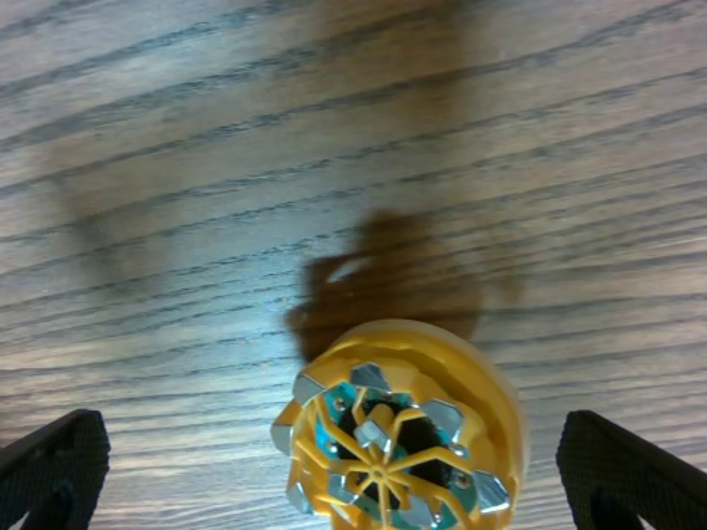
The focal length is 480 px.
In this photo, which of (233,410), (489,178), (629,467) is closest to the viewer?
(629,467)

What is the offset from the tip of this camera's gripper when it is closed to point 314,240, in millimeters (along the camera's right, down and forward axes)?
(-3, -40, 9)

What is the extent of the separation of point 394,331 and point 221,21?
6.7 centimetres

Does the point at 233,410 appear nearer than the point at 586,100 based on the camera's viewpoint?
No

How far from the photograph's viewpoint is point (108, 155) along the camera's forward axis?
9.0cm

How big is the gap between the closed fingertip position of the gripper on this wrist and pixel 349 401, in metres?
0.009

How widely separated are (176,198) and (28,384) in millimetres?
71

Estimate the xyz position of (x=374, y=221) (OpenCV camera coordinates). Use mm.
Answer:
(4, -9, 102)

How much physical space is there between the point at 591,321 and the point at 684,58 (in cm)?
6.0

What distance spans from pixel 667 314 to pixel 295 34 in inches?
4.27

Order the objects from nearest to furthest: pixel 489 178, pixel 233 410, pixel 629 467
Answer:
pixel 629 467, pixel 489 178, pixel 233 410

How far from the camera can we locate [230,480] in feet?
0.48

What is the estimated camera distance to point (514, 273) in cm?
11.1

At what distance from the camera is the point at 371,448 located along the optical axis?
9.5 centimetres

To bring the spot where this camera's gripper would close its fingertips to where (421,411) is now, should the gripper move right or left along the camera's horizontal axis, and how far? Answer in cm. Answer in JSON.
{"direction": "right", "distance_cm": 1.8}

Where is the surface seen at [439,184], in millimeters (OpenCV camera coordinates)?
(17, -16, 99)

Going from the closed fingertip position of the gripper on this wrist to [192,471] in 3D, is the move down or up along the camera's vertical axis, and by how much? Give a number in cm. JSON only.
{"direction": "down", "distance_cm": 2.9}

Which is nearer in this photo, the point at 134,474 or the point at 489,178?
the point at 489,178

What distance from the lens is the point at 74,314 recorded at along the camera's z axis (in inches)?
4.32

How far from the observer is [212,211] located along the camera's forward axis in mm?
98

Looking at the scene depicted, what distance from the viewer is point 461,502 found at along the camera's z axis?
0.09 m

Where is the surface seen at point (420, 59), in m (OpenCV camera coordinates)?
(0.012, -0.037, 0.086)

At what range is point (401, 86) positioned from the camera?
88mm

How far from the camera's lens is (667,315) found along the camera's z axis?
0.12 m

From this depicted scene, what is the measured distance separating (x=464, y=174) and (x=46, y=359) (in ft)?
0.36

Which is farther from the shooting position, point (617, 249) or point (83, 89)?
point (617, 249)
